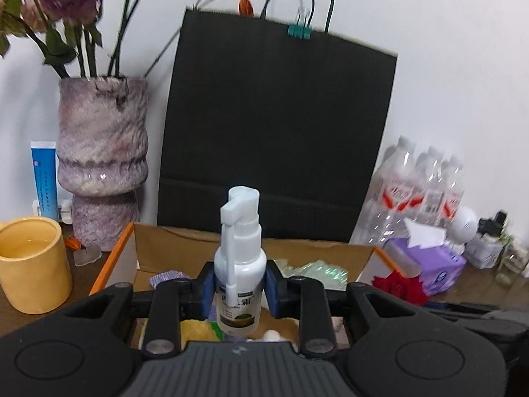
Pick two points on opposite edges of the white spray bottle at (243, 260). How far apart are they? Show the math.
True size ≈ 2.5 cm
Edge pixels: (214, 257), (266, 264)
Size in pixels = √((266 − 214)² + (264 − 257)²) = 52 px
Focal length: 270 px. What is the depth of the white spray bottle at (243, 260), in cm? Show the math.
Distance from the camera = focal length × true size / size in pixels = 270 × 2.5 / 52 = 13.0 cm
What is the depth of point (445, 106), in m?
0.39
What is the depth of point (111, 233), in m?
0.35
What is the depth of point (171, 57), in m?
0.35
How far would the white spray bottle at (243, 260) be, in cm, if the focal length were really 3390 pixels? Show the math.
Distance from the camera = focal length × true size / size in pixels = 3390 × 2.5 / 52 = 163.0 cm
